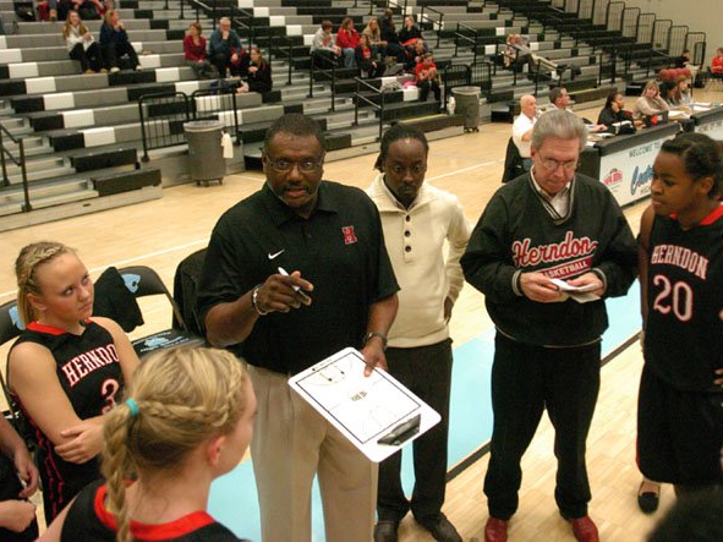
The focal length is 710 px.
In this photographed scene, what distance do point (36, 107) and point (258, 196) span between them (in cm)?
1010

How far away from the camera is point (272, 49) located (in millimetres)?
15754

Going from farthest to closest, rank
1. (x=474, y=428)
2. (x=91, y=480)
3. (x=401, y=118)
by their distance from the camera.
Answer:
(x=401, y=118), (x=474, y=428), (x=91, y=480)

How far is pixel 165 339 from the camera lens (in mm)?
4060

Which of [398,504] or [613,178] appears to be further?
[613,178]

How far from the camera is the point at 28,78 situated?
1152 centimetres

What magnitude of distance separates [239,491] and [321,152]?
2025 millimetres

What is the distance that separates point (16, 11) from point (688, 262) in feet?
44.6

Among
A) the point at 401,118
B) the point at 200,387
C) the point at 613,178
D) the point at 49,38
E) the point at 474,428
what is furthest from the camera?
the point at 401,118

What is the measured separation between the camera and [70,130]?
10817 millimetres

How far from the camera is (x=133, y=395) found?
1414mm

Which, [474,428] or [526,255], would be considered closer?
[526,255]

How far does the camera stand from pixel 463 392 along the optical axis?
4.53 m

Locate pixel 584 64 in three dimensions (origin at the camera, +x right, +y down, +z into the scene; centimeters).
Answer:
(707, -656, 2261)

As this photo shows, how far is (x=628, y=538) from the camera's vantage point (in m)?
3.15

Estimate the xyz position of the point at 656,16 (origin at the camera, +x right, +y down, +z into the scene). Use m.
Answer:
(10.69, -9.23, 25.85)

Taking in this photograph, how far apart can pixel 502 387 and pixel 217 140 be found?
850 cm

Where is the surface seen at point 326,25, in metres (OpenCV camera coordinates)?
(-0.75, -5.23, 15.11)

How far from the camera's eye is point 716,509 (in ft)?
3.01

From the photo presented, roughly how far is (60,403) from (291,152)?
106 cm

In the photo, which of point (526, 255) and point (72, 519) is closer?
point (72, 519)

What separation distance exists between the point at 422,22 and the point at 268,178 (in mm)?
19586

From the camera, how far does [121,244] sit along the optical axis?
7.88 m
